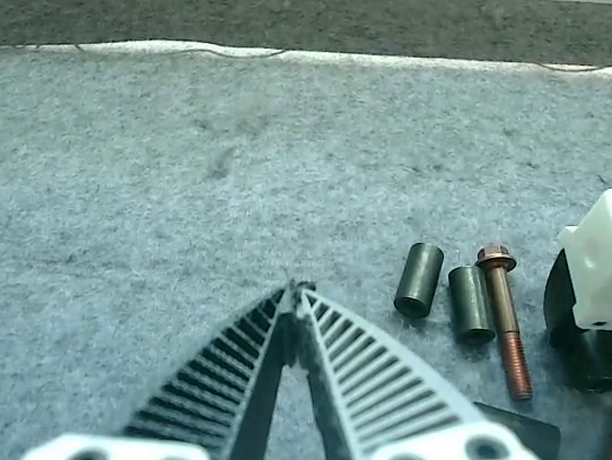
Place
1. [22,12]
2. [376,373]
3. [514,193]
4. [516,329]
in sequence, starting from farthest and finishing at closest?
[22,12], [514,193], [516,329], [376,373]

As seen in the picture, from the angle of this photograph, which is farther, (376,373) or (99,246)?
(99,246)

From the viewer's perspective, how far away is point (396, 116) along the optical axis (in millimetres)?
341

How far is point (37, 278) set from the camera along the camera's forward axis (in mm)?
266

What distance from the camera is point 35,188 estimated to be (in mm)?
303

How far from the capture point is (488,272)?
0.255 metres

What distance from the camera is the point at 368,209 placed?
291mm

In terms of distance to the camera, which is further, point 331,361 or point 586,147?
point 586,147

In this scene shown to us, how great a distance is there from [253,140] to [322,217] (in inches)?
3.00

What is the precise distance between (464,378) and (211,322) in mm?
121

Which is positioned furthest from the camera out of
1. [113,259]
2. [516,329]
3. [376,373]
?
[113,259]

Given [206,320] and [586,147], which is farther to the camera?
[586,147]

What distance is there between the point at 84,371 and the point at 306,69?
0.249m

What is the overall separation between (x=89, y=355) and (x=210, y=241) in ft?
0.261

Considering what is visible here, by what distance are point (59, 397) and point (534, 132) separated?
0.310 metres

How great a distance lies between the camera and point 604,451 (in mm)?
213

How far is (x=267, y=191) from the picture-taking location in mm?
299

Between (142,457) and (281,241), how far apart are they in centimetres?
20.7

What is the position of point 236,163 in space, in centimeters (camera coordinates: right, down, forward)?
(-4.3, -4.1, 31.4)

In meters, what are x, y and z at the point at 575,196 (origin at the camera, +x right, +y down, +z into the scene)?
(0.160, -0.020, 0.296)

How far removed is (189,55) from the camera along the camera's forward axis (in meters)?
0.382

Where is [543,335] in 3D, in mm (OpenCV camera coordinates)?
(115, 51, 244)

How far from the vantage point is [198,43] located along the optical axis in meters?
0.392
